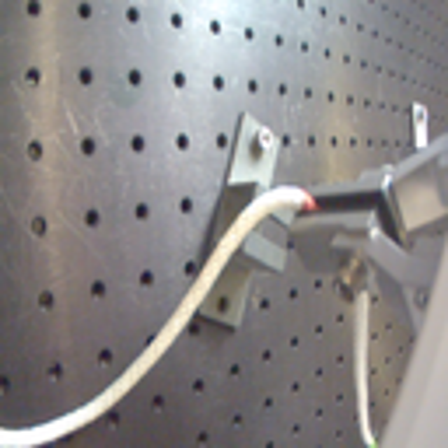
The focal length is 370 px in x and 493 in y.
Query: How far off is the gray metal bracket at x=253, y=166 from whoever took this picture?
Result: Roughly 21.1cm
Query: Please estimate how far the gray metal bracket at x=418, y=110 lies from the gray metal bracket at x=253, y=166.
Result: Roughly 23.4cm
